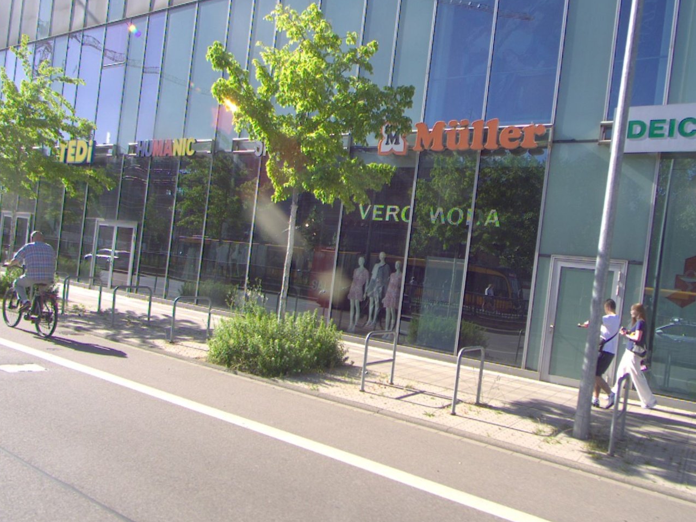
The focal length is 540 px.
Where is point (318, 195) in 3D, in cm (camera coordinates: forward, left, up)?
(869, 45, 99)

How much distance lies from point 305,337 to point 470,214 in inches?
256

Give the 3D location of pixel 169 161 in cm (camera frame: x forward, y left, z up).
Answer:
(1776, 560, 300)

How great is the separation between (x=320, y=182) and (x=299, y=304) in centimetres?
1814

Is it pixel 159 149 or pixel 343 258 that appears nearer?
pixel 343 258

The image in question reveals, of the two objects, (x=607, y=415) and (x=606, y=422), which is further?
(x=607, y=415)

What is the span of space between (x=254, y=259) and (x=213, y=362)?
20.1 ft

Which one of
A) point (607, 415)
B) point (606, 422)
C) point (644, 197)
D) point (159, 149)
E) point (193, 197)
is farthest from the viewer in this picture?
point (193, 197)

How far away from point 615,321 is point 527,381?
2.35 m

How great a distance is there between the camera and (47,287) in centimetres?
988

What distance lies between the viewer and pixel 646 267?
9.26 meters

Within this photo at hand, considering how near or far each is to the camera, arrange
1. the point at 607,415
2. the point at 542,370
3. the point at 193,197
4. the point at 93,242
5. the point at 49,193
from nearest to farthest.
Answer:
1. the point at 607,415
2. the point at 542,370
3. the point at 93,242
4. the point at 193,197
5. the point at 49,193

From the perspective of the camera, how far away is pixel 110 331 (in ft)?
37.0

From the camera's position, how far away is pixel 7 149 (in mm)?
15502

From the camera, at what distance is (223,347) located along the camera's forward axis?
29.7 feet

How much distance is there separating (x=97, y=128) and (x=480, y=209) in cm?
1163

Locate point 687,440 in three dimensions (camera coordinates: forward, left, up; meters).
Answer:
(6.73, -4.55, -2.31)

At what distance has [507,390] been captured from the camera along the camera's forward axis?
8.99 m

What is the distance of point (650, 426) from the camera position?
725cm

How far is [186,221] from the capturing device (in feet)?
70.0

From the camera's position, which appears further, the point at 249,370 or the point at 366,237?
the point at 366,237

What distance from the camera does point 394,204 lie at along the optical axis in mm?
13989

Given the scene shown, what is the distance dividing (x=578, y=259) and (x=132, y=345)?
8466 mm
